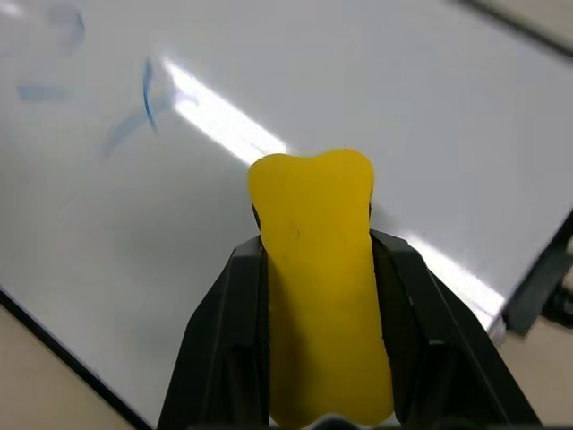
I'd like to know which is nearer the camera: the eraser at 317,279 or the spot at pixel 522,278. eraser at 317,279
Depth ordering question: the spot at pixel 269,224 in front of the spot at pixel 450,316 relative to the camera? Nope
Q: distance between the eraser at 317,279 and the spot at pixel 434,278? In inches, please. 1.0
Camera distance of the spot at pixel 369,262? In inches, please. 3.4
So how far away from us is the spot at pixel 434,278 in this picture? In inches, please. 2.9
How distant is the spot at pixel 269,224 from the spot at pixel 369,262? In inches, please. 1.1
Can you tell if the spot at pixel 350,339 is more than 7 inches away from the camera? Nope
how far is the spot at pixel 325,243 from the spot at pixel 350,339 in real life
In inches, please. 0.9
